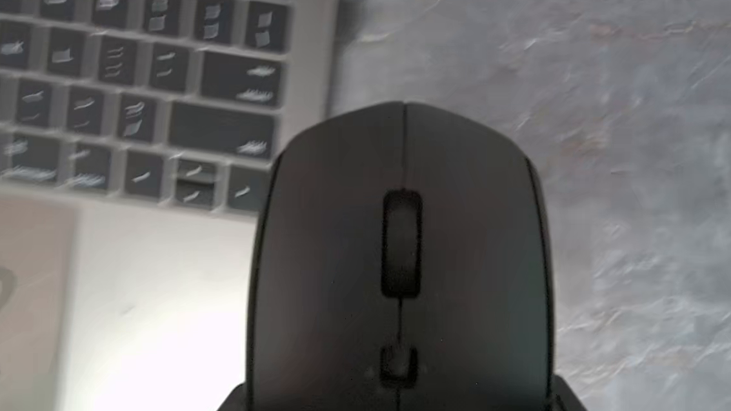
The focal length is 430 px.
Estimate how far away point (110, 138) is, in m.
0.159
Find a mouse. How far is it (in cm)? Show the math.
Location: (402, 331)
Edges: (247, 335), (553, 335)
Size in pixels = 553 - 247 = 306 px
Actual size ~ 5.0 cm
Distance = focal length * actual size / size in pixels = 430 * 5.0 / 306 = 7.0 cm
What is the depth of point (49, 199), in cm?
16.1
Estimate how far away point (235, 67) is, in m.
0.158
